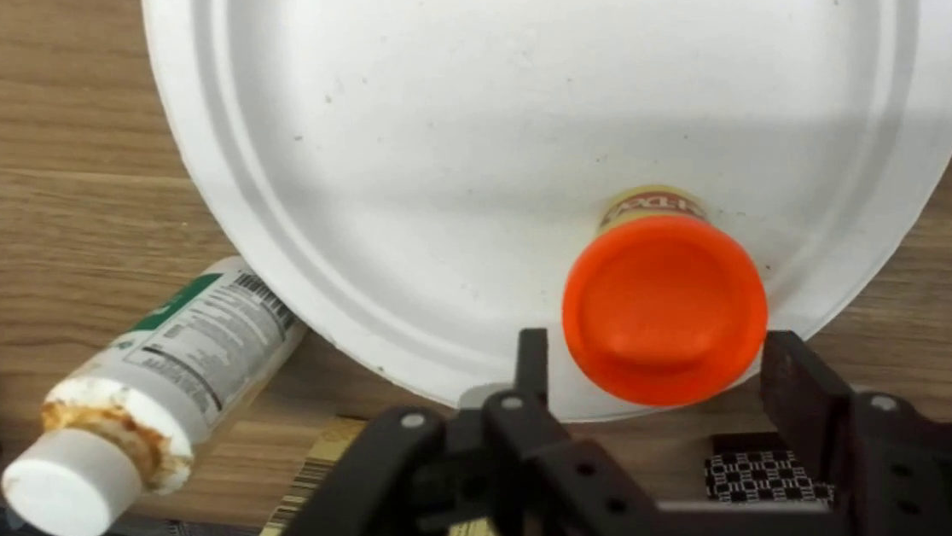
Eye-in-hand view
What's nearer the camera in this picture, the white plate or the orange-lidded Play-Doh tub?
The orange-lidded Play-Doh tub, it seems.
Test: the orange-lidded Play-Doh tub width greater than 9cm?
no
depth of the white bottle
About 16.2cm.
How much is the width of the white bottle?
About 3.9cm, judging by the image.
